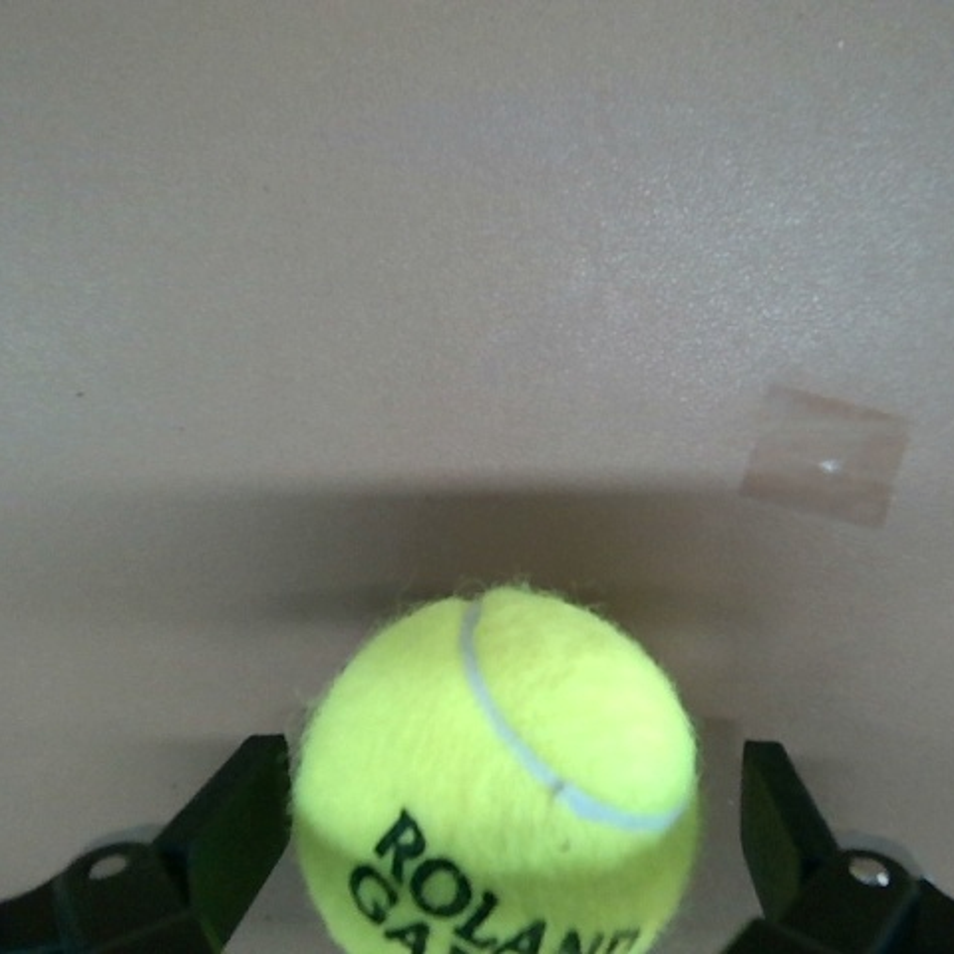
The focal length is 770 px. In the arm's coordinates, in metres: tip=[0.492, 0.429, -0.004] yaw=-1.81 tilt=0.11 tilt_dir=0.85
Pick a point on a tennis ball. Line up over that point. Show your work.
Tennis ball: pixel (499, 778)
Where the gripper would land: (522, 760)
Offset right in the image ~ 0.006 m (as if seen from straight overhead; perspective puts the point's pixel left of the landing spot)
Offset up in the image ~ 0.022 m (as if seen from straight overhead; perspective puts the point's pixel below the landing spot)
Image right, in the arm's axes = (cos(yaw), sin(yaw)) = (cos(-1.81), sin(-1.81)) = (-0.237, -0.972)
Image up, in the arm's axes = (-sin(yaw), cos(yaw)) = (0.972, -0.237)
Move = offset right * image right + offset up * image up = 0.006 * (-0.237, -0.972) + 0.022 * (0.972, -0.237) = (0.020, -0.011) m
Target = tip + move = (0.492, 0.429) + (0.020, -0.011) = (0.512, 0.418) m
Length of the move = sqrt(0.020**2 + (-0.011)**2) = 0.023 m
Lined up already (within 0.02 m)? 0.023 >= 0.02, so no
